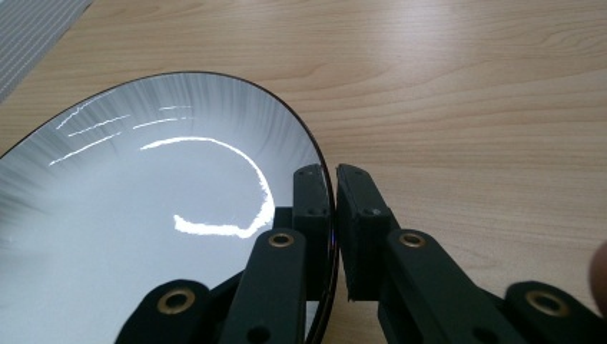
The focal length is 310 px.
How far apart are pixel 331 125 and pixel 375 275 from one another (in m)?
0.131

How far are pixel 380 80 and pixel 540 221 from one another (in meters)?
0.121

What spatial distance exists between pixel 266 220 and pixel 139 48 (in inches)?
9.53

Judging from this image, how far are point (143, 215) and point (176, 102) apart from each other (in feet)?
0.205

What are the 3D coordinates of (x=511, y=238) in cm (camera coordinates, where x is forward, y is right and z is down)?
(14.2, 9.6, 3.1)

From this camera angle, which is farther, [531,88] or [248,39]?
[248,39]

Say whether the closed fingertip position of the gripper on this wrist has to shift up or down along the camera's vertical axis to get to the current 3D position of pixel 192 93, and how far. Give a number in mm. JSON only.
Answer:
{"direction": "up", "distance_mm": 48}

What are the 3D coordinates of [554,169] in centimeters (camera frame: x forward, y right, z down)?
(15.5, 12.7, -0.1)

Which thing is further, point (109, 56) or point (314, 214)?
point (109, 56)

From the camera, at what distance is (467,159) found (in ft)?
0.547

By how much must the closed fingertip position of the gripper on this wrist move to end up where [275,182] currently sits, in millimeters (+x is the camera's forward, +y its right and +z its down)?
(23, -21, -2)

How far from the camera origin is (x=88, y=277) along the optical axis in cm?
13.6

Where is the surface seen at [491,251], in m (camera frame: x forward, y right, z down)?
(0.140, 0.086, 0.036)

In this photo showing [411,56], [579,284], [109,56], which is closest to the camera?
[579,284]

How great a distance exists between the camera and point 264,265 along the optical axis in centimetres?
6.1

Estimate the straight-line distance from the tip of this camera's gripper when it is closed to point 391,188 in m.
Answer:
0.065

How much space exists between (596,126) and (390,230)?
0.165 m

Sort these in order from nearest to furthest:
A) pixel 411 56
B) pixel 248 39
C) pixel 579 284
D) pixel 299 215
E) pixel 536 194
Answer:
pixel 299 215
pixel 579 284
pixel 536 194
pixel 411 56
pixel 248 39

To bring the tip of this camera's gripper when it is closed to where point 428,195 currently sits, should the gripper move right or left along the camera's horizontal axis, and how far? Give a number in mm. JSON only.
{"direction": "right", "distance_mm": 56}

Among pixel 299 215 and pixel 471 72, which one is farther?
pixel 471 72

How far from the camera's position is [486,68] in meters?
0.199

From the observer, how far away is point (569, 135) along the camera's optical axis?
16.4cm

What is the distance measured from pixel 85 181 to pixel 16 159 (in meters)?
0.031

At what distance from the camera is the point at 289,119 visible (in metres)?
0.124

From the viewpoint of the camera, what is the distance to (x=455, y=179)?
162mm

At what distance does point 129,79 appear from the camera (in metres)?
0.258

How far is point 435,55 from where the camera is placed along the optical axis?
8.37 inches
